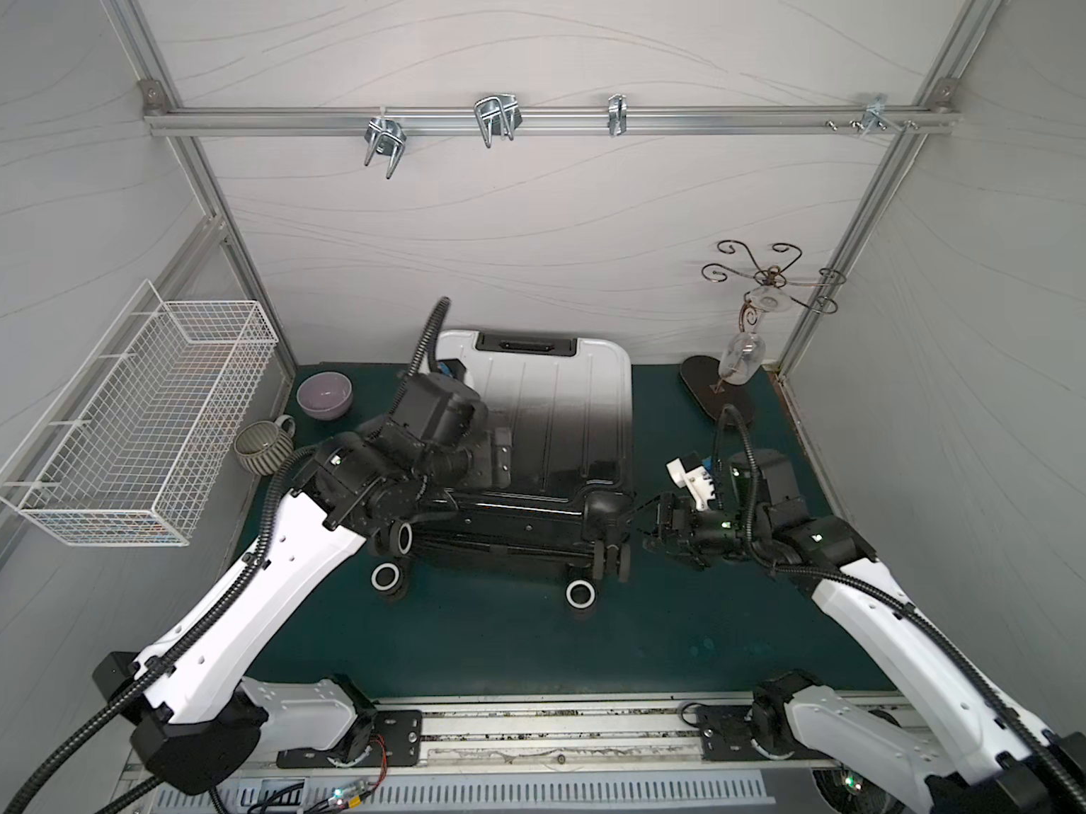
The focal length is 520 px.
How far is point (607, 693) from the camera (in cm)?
80.8
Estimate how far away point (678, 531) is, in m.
0.647
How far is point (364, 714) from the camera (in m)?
0.651
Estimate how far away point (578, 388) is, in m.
0.895
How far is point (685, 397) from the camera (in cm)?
119.5
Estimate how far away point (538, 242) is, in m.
1.025
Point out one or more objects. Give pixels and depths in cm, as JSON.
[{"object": "aluminium cross rail", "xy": [158, 121], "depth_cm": 78.8}, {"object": "metal bracket clamp", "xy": [876, 115], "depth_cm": 78.3}, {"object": "clear wine glass", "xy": [743, 357], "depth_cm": 100.3}, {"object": "small metal hook clamp", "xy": [617, 121], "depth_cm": 79.6}, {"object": "black metal hook stand", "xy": [723, 401], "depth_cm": 116.8}]
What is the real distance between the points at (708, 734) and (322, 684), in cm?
54.5
